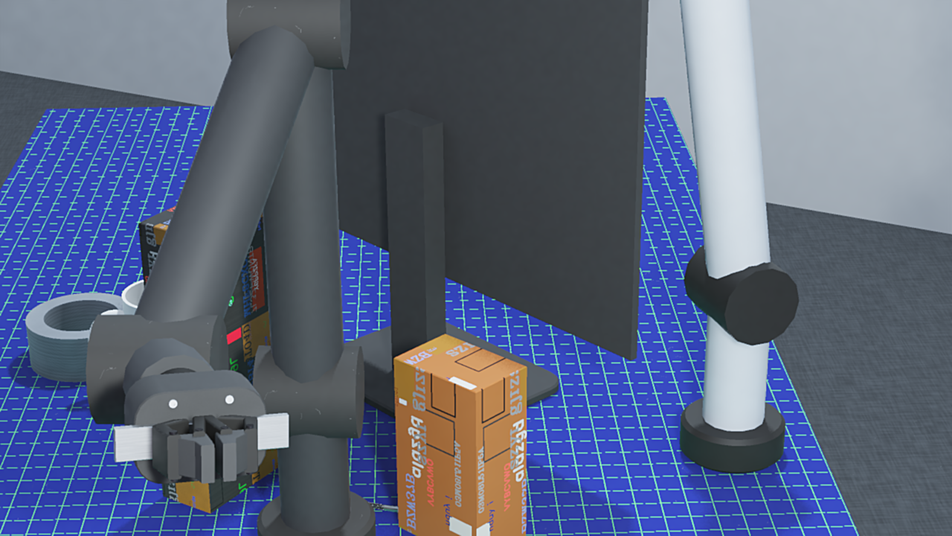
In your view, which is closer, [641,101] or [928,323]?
[641,101]

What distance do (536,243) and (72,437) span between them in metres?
0.48

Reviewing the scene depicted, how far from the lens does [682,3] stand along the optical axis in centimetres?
144.7

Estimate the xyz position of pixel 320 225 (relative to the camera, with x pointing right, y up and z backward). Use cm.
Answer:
(-11.8, 3.3, -134.5)

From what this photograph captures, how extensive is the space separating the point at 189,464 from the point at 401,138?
68.6cm

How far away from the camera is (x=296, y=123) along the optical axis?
1305 mm

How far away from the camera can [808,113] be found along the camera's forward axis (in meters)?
4.34

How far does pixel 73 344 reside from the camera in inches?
69.24

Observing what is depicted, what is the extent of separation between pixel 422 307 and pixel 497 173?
17.6 cm

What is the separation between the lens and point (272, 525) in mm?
1459

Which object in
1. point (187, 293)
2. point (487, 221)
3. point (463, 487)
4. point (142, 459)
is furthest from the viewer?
point (487, 221)

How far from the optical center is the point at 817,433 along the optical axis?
3381 millimetres

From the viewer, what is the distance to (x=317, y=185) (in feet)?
4.37

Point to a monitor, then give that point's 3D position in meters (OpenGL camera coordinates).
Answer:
[495, 167], at (0.018, 0.092, -1.606)

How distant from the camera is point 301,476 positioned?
142.9 centimetres

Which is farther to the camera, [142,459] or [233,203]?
[233,203]

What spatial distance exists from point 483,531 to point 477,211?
32.8 cm

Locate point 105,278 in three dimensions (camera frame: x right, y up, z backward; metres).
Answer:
(-0.423, -0.012, -2.010)
